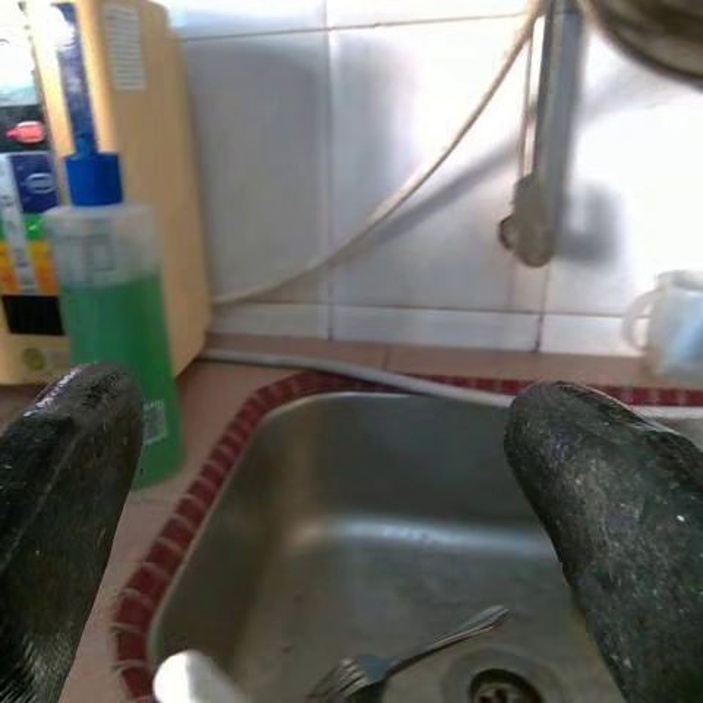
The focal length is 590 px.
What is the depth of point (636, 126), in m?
0.46
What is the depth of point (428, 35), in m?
0.47
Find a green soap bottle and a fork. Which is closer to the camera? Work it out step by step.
Green soap bottle: at (103, 237), depth ≈ 31.7 cm
Fork: at (358, 680), depth ≈ 41.7 cm
Compare the depths: 31.7 < 41.7
Answer: green soap bottle
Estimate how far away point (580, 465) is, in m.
0.08
